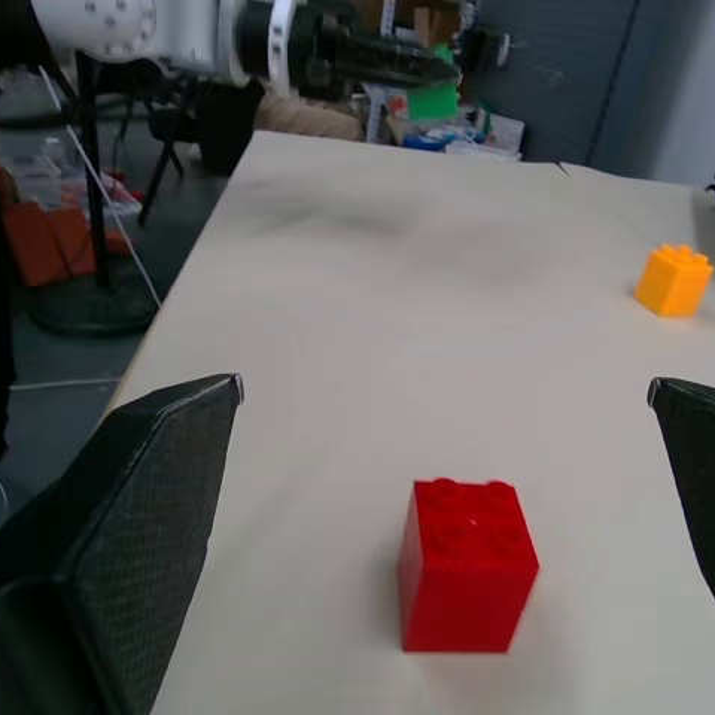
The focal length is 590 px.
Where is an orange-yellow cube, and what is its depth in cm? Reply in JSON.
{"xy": [675, 279], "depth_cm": 40.1}
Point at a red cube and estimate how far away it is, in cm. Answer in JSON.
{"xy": [466, 557], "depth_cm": 15.6}
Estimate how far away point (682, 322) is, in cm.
40.9
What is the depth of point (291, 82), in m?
0.366
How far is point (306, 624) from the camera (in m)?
0.170
